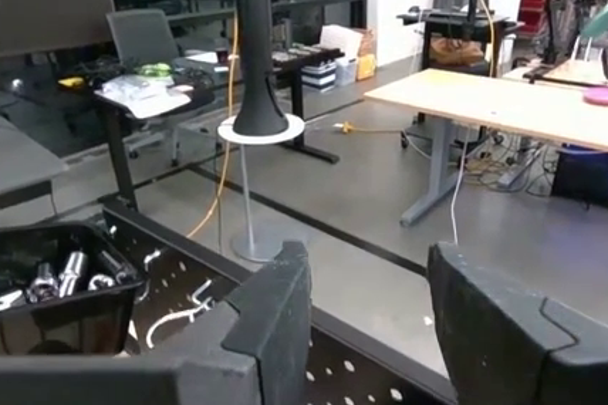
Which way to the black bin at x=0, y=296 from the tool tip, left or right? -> left
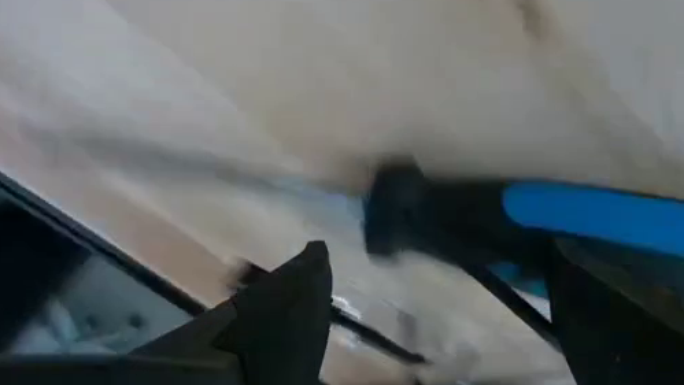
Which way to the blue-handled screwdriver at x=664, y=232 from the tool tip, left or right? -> right
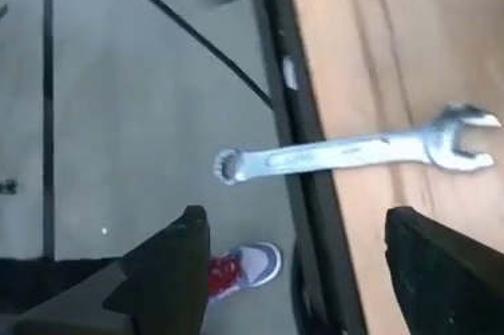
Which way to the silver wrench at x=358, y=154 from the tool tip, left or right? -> right
